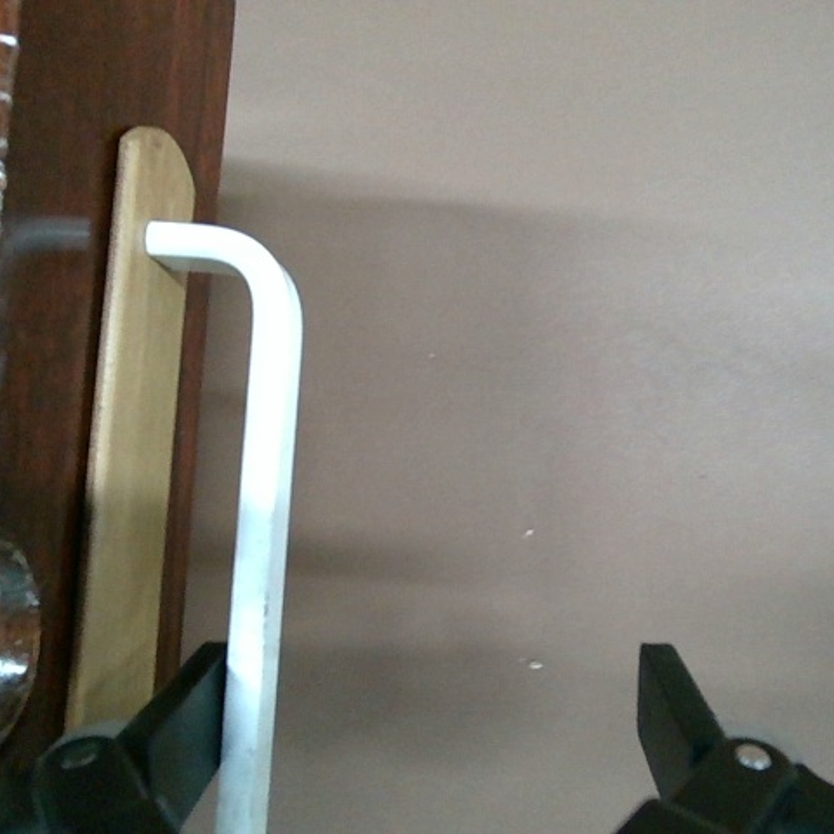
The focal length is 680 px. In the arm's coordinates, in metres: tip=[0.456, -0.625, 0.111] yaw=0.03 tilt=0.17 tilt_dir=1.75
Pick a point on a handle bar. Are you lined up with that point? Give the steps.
Handle bar: pixel (263, 523)
Where the gripper would land: (467, 595)
Gap right in the picture ≈ -0.033 m
Gap up in the picture ≈ 0.041 m
Picture right, in the arm's axes = (cos(yaw), sin(yaw)) = (cos(0.03), sin(0.03)) = (1.000, 0.030)
Picture up, in the arm's axes = (-sin(yaw), cos(yaw)) = (-0.030, 1.000)
Move = gap right · picture right + gap up · picture up = -0.033 · (1.000, 0.030) + 0.041 · (-0.030, 1.000) = (-0.034, 0.040) m
Target = tip + move = (0.456, -0.625) + (-0.034, 0.040) = (0.422, -0.585) m
Distance to move = √((-0.034)² + 0.040²) = 0.052 m
Lined up (within 0.02 m)? 0.052 ≥ 0.02, so no
